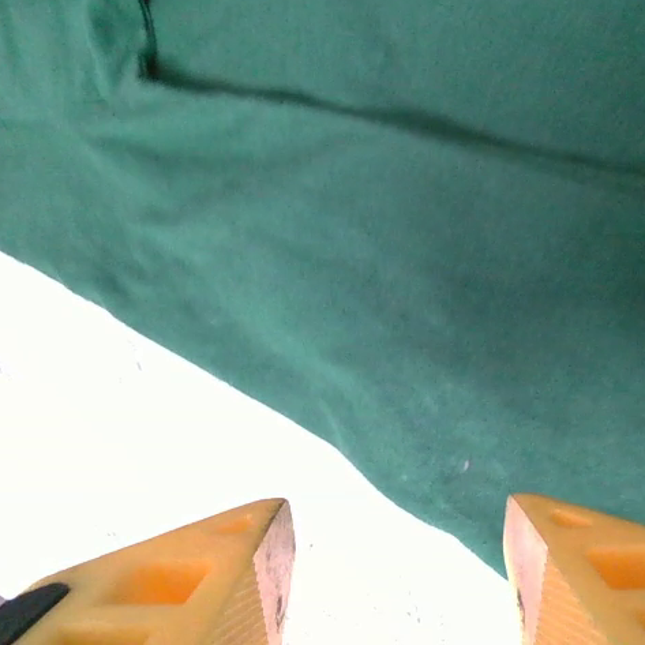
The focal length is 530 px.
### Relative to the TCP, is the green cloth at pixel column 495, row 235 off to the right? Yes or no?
Yes.

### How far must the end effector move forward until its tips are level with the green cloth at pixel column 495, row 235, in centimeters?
Roughly 6.4 cm.

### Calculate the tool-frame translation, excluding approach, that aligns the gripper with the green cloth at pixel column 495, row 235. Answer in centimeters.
Right: 2.6 cm, up: 3.3 cm.

